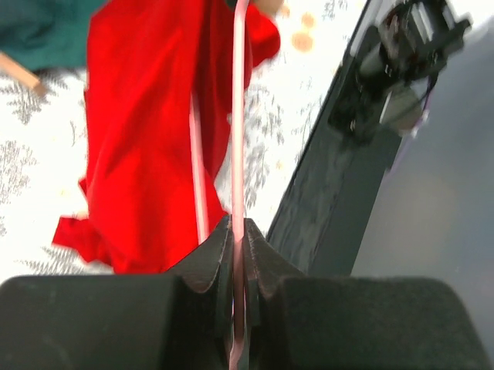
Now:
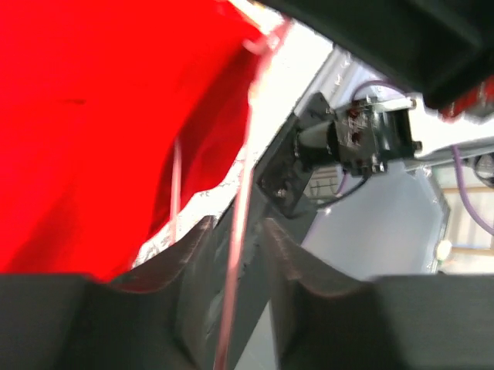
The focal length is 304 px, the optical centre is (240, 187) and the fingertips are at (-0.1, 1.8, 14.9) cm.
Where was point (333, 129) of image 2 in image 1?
[382, 50]
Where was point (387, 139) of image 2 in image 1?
[429, 28]
